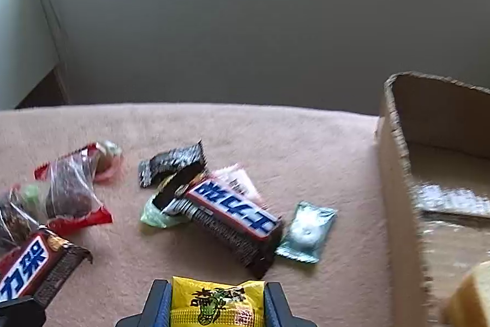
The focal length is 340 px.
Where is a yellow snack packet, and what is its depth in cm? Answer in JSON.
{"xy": [216, 310], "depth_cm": 11.2}
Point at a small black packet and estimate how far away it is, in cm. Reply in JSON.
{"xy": [169, 162], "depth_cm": 24.8}
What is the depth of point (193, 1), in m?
0.602
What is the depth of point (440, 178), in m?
0.219
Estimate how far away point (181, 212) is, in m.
0.202
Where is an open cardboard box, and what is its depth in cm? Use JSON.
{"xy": [402, 209], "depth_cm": 15.6}
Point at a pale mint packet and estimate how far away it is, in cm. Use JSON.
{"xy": [306, 231], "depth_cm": 20.2}
